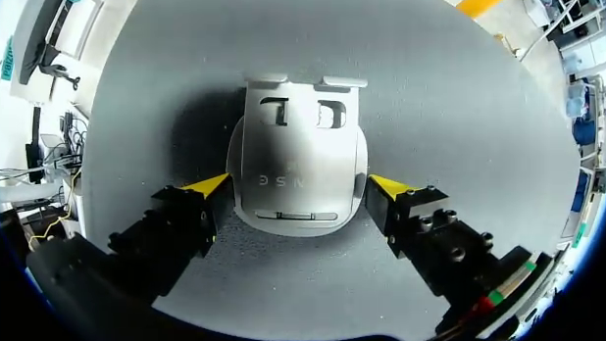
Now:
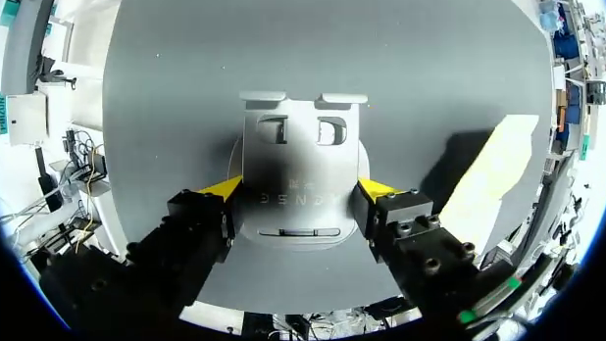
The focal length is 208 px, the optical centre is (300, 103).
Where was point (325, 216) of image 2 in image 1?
moved
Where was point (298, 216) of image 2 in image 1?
moved
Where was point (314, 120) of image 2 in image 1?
moved
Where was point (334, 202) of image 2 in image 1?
moved
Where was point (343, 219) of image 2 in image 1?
moved
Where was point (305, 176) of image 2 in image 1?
moved
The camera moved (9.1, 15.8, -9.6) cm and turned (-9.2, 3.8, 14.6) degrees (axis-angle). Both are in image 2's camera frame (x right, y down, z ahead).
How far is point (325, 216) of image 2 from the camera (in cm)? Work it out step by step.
In image 1: it moved, so can't triangulate
Estimated depth ≈ 9.1 cm
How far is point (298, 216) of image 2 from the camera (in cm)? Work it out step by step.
In image 1: it moved, so can't triangulate
Estimated depth ≈ 8.9 cm
